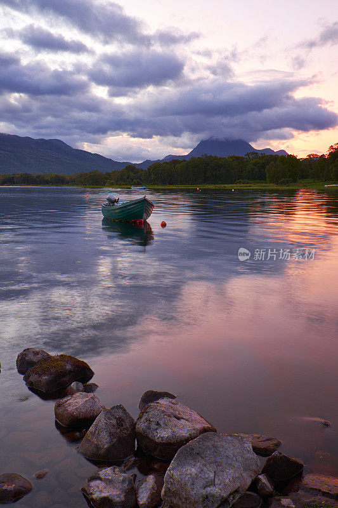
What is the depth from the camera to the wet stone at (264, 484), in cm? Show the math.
Edges: (263, 474), (263, 496)
Real span parallel to the image plane ≈ 36.0 cm
Span in pixels = 496 − 474 = 22 px
Focal length ≈ 360 px
Distance = focal length × real span / span in pixels = 360 × 36.0 / 22 = 589.1 cm
